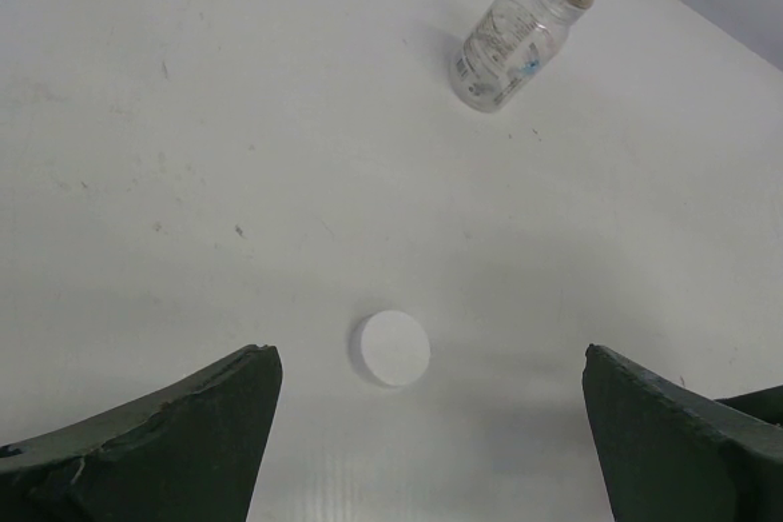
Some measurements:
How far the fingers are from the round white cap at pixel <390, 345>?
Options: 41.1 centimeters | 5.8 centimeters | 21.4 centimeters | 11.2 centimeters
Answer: 11.2 centimeters
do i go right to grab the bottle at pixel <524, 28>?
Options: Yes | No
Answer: Yes
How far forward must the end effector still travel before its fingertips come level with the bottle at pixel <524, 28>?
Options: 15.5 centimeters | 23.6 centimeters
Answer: 23.6 centimeters
